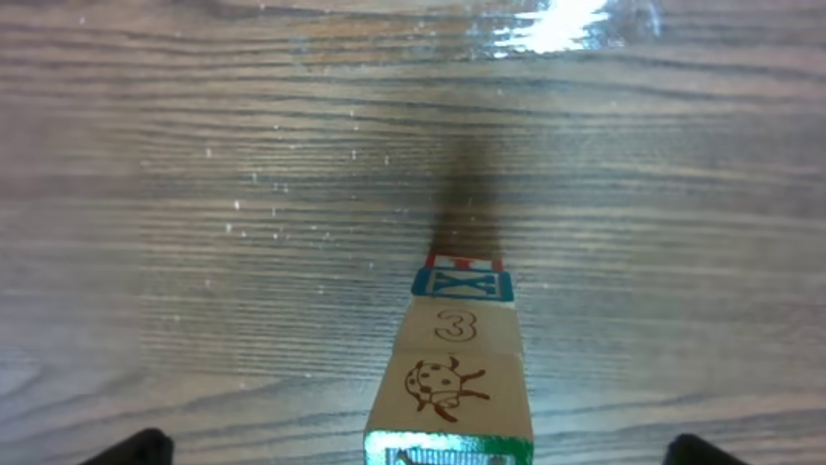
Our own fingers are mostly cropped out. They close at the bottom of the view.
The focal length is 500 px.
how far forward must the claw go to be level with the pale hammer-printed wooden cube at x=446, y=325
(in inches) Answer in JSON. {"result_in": 1.7}
